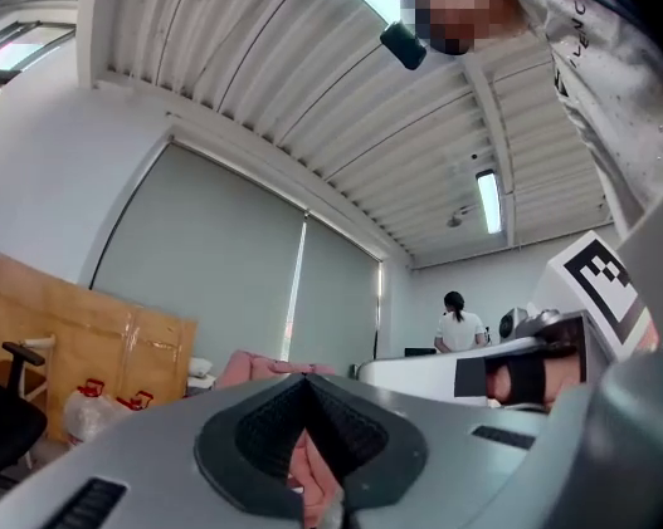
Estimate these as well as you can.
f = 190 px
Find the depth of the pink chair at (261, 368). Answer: around 0.92 m
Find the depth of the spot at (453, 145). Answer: around 1.67 m
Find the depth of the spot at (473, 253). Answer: around 3.18 m
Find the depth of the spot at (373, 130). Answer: around 1.67 m
